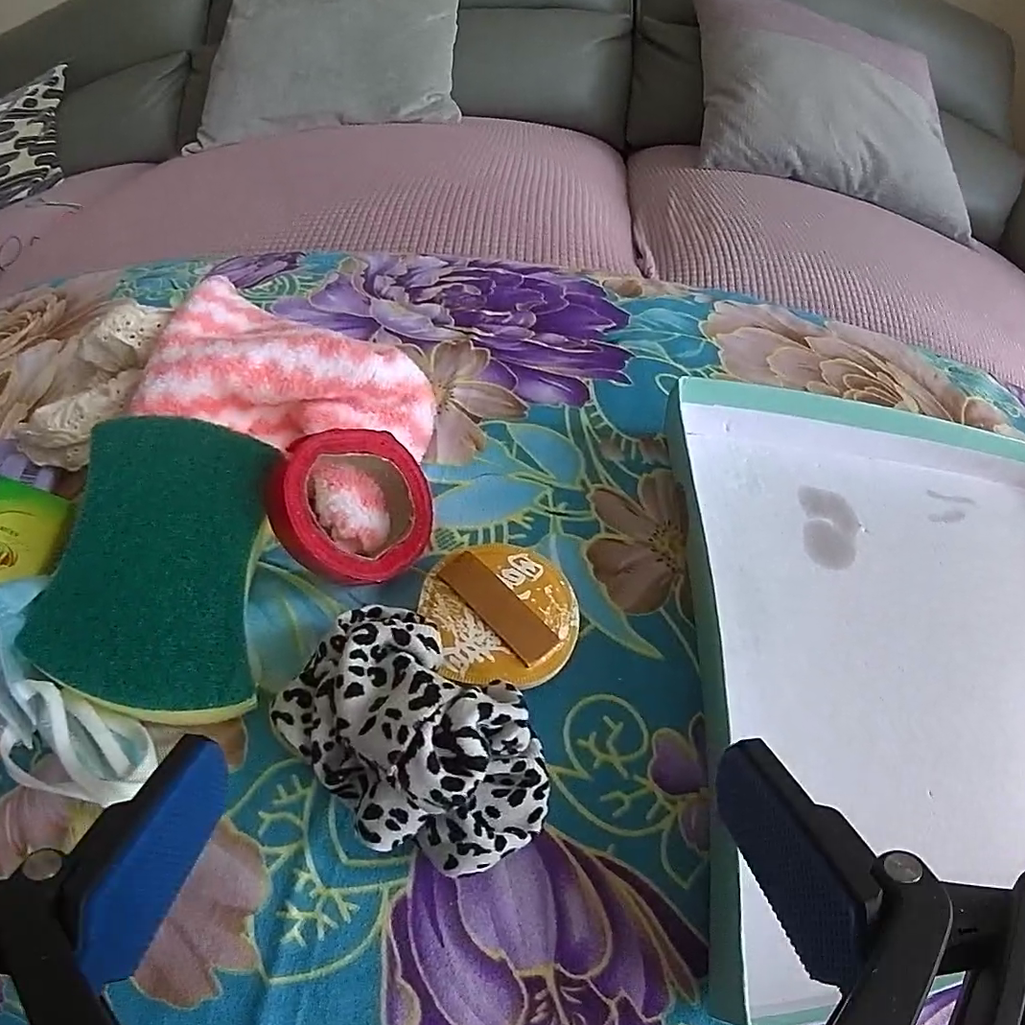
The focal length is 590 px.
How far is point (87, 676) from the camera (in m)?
0.139
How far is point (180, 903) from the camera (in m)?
0.140
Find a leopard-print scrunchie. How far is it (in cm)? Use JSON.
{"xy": [429, 745], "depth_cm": 12.8}
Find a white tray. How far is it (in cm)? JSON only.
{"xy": [935, 659], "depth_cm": 17.3}
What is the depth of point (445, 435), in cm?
24.8
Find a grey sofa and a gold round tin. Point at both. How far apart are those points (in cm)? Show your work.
Grey sofa: pixel (419, 179), depth ≈ 45.6 cm
Gold round tin: pixel (499, 611), depth ≈ 17.6 cm
Difference in the image plane ≈ 37.3 cm
Depth difference = 45.6 − 17.6 = 28.0 cm
Straight-line distance = √(difference in the image plane² + depth difference²) = √(37.3² + 28.0²) = 46.6 cm
